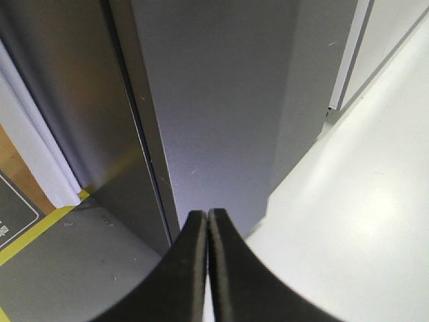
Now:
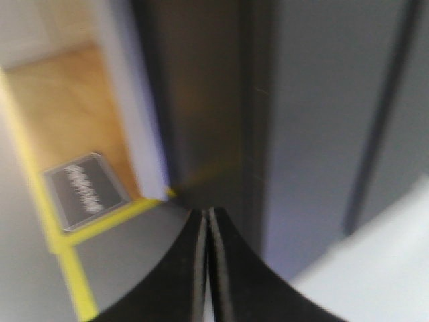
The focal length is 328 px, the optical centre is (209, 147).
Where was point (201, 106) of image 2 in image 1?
[84, 112]
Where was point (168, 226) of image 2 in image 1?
[89, 231]
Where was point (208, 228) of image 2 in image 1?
on the gripper
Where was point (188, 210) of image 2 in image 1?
[107, 210]
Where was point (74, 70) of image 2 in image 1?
out of view
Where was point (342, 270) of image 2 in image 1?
[263, 231]
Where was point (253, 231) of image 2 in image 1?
[170, 227]
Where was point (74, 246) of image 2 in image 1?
out of view
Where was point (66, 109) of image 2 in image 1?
out of view
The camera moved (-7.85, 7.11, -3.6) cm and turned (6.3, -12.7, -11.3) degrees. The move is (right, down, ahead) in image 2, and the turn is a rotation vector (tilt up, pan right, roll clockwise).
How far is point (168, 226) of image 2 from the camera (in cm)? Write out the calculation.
Match in image 1: (89, 231)
Lens distortion: small
Corrected for the turn = (89, 231) rotated by (-6.3, 12.7, 11.3) degrees = (147, 247)
Disparity in x = 147 − 168 = -21 px
Pixels from centre = 147 − 209 = -62 px
Depth = (focal length × move right − pixels from centre × move ahead) ÷ disparity = (328 × (-7.85) − (-62) × (-3.6)) ÷ (-21) = (-2574.8 − 223.2) ÷ (-21) = -2798 ÷ (-21) = 133.2 cm
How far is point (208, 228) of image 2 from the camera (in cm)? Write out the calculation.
Match in image 1: it moves with the camera, so can't triangulate
Depth by eye ≈ 10.0 cm
